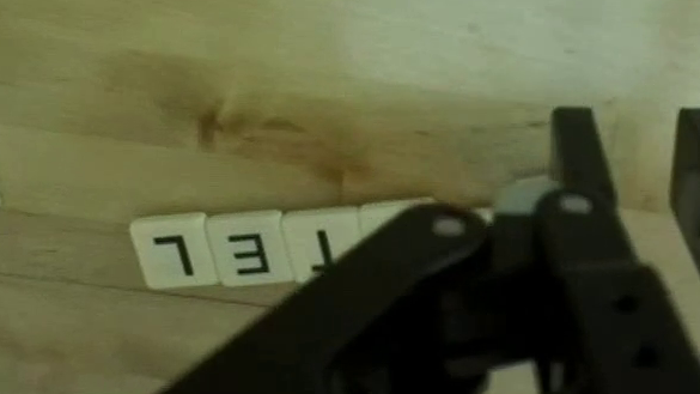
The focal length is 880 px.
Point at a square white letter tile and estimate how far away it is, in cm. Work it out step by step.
Location: (172, 247)
Edges: (137, 255), (210, 247)
Size in pixels = √((210 - 137)² + (255 - 247)²) = 73 px
Physical size ≈ 1.9 cm
Distance from the camera = focal length × physical size / size in pixels = 880 × 1.9 / 73 = 22.9 cm
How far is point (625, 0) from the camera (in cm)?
18.8
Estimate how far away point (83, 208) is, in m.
0.22
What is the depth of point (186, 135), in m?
0.21
